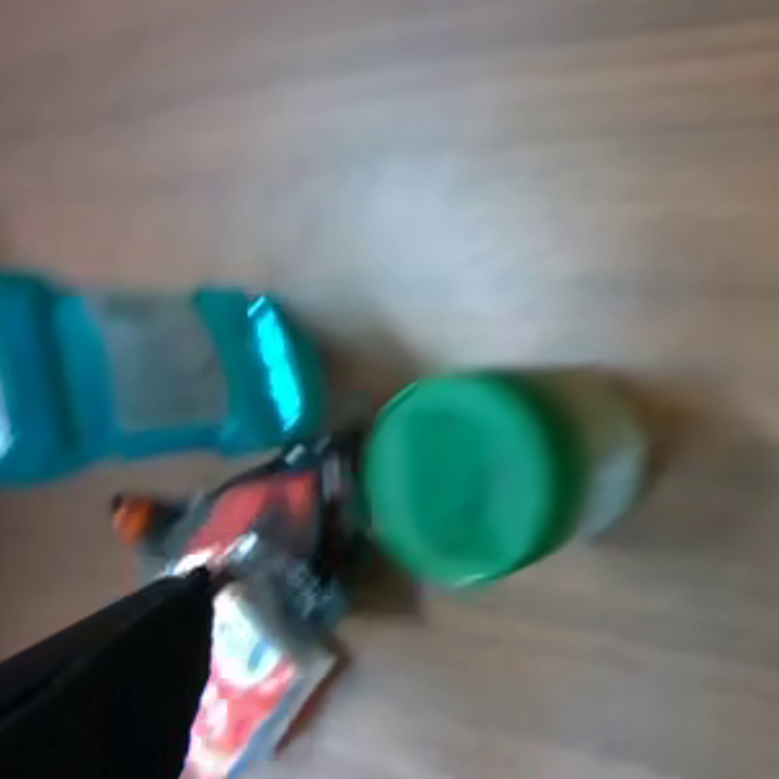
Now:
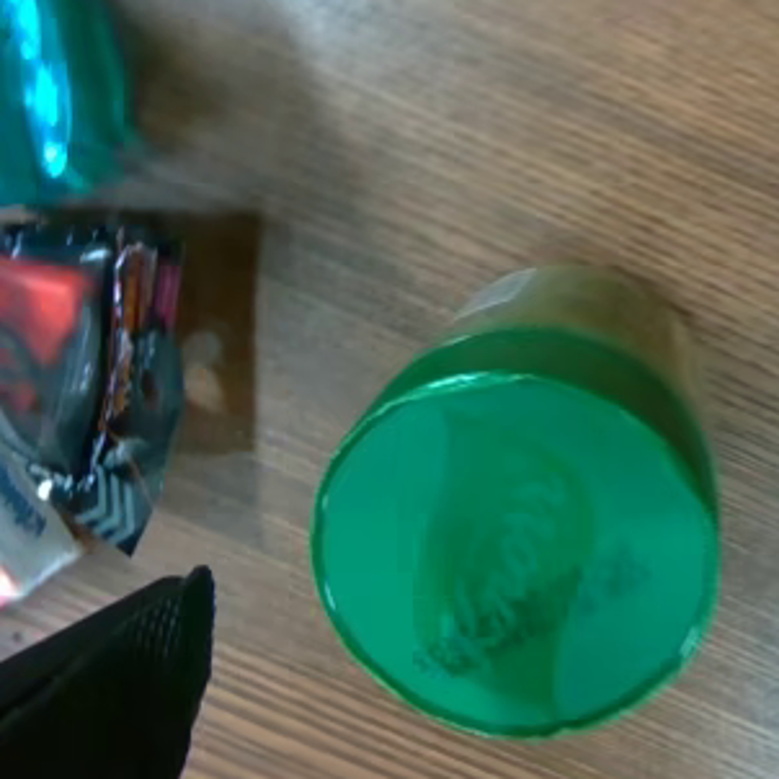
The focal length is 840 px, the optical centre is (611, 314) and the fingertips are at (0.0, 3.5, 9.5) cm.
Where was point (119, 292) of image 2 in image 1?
[324, 479]
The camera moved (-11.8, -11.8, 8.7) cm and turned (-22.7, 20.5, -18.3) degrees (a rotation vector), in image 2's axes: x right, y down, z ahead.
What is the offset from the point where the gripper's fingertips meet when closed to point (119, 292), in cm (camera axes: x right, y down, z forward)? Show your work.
Match in image 1: (324, 479)
Lens distortion: small
Corrected for the turn = (324, 479) rotated by (22.7, -20.5, 18.3) degrees = (-81, -41)
Parallax in y = -41 − 292 = -333 px
Pixels from centre = -41 − 314 = -355 px
Depth = (focal length × move down − pixels from centre × move ahead) ÷ parallax = (840 × (-11.8) − (-355) × 8.7) ÷ (-333) = (-9912 − (-3088.5)) ÷ (-333) = -6823.5 ÷ (-333) = 20.5 cm
Right of the camera = (x − centre x) × depth ÷ focal length = (119 − 611) × 20.5 ÷ 840 = -12.0 cm
Down from the camera = (y − centre y) × depth ÷ focal length = (292 − 314) × 20.5 ÷ 840 = -0.5 cm
Offset = (right, down, depth) − fingertips = (-12.0, -0.5, 20.5) − (0.0, 3.5, 9.5) = (-12.0, -4.0, 11.0) cm
Would closing now pinch that exact spot? no
